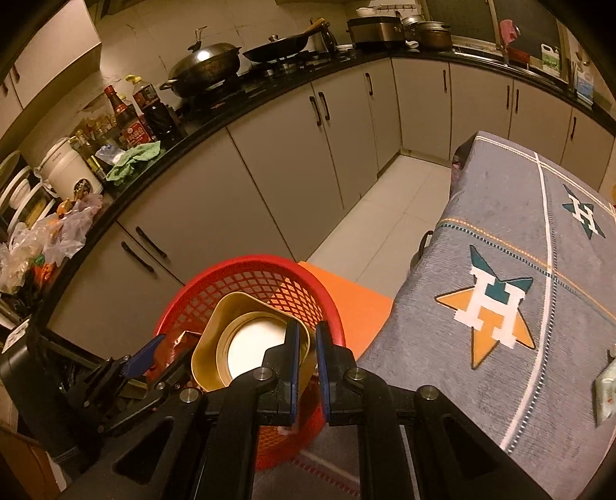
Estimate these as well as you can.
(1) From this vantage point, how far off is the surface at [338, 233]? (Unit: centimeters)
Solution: Roughly 119.5 centimeters from the viewpoint.
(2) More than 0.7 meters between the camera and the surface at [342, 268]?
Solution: yes
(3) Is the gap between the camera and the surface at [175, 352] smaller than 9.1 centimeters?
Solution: no
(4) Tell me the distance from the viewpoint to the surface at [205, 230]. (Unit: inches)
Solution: Approximately 26.0 inches.
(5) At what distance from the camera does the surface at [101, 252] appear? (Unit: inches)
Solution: 17.0 inches or so.
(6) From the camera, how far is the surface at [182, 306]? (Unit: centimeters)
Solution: Close to 24.4 centimeters.
